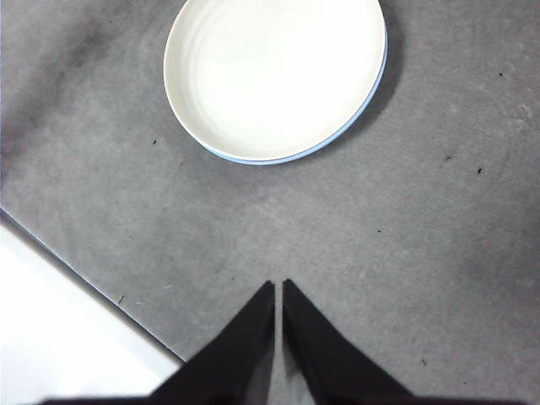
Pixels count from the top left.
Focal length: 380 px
Prompt: Guess how far the desk at pixel 439,252 is from the lens. No need to be exact.
Response: It's about 0.29m away.

Prompt: Could you tell me how far apart the white plate at pixel 275,74 and the blue plate at pixel 359,114 really are? No need to be exact.
Response: Around 0.10m, point to point.

Prompt: depth from camera for the blue plate at pixel 359,114
No need to be exact.
Response: About 0.30m.

Prompt: What's the length of the vector from pixel 172,276 to the desk at pixel 439,252? No need to be exact.
Response: Approximately 0.23m.

Prompt: Would pixel 71,106 be farther from the viewpoint than pixel 219,199?
Response: yes

Prompt: Which has the larger depth value, pixel 415,159 or the white plate at pixel 275,74?
Response: The white plate at pixel 275,74 is more distant.

Prompt: What's the z-distance of pixel 225,225 from the camera? No need to be exact.
Response: Roughly 0.35m.

Prompt: By how much does the camera's distance to pixel 10,305 exceed its distance to pixel 513,256? No need to be exact.
Response: Roughly 0.13m farther from the camera.

